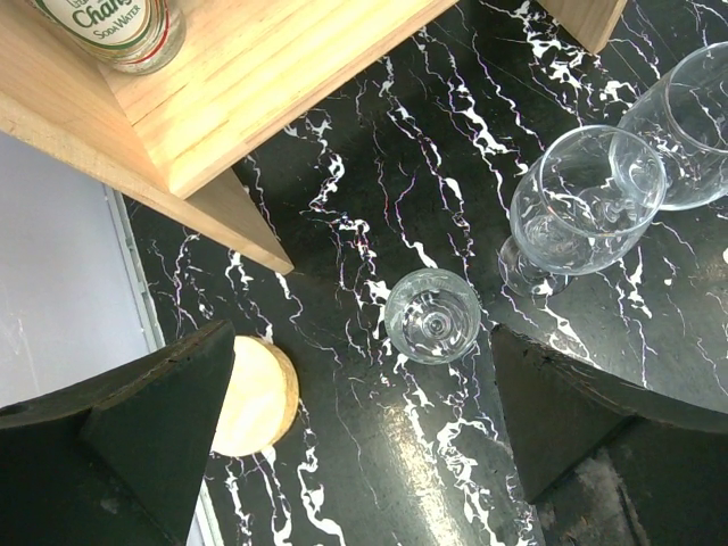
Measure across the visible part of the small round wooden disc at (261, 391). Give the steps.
Real size ≈ 9.9 cm
Endpoints: (248, 454), (272, 345)
Size in the image = √((272 - 248)² + (454 - 345)²) = 112 px
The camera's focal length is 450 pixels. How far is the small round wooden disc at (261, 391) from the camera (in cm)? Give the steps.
Distance from the camera = focal length · real size / size in the image = 450 · 9.9 / 112 = 39.8 cm
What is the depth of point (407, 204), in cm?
45.2
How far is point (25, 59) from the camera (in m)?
0.194
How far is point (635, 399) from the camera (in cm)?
8.3
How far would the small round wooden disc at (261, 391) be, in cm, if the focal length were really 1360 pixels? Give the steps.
Distance from the camera = focal length · real size / size in the image = 1360 · 9.9 / 112 = 120.2 cm
